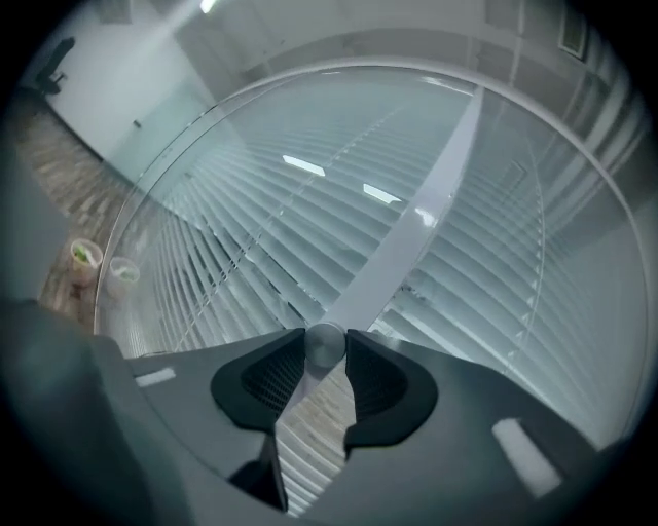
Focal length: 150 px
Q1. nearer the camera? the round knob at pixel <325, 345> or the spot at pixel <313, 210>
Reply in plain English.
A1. I'd say the round knob at pixel <325, 345>.

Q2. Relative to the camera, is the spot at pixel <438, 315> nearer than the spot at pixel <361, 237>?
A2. Yes

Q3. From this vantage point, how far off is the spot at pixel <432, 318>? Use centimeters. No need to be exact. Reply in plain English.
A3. Depth: 11 centimeters.

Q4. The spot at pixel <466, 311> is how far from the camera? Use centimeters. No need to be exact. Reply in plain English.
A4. 11 centimeters or so.

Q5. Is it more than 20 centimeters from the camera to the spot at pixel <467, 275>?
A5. No

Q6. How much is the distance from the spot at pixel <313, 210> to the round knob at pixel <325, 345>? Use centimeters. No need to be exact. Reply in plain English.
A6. Around 15 centimeters, point to point.

